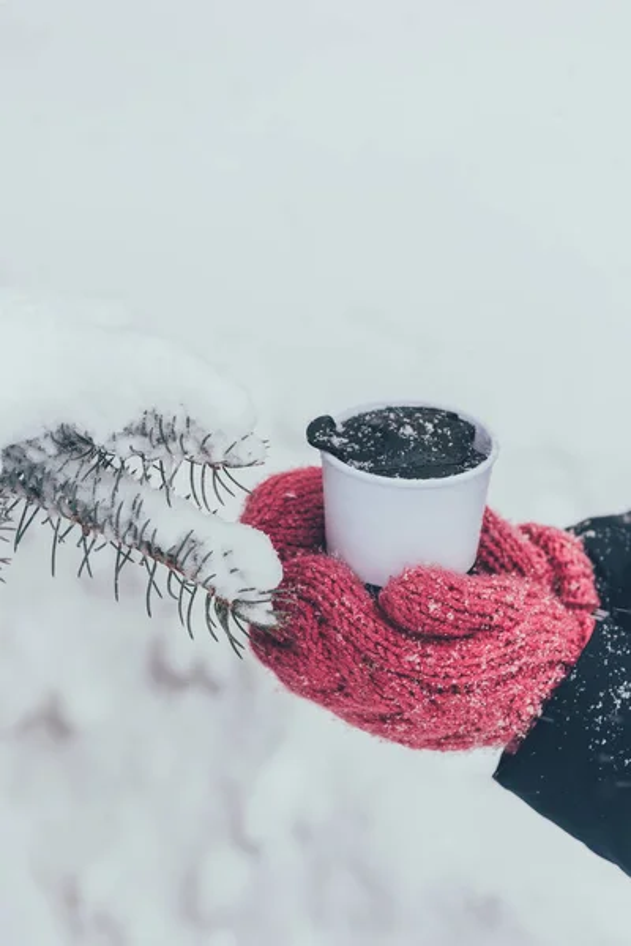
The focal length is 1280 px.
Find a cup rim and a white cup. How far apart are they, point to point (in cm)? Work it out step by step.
Cup rim: at (414, 481), depth ≈ 63.6 cm
White cup: at (406, 511), depth ≈ 65.1 cm
Gap in the image plane ≈ 1.6 cm
Depth gap = 65.1 - 63.6 = 1.5 cm
Distance = √(gap in the image plane² + depth gap²) = √(1.6² + 1.5²) = 2.2 cm
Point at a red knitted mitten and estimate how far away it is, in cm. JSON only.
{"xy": [423, 626], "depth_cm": 65.1}
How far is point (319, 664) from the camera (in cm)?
66.4
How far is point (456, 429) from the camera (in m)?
0.679
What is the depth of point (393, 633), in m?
0.660
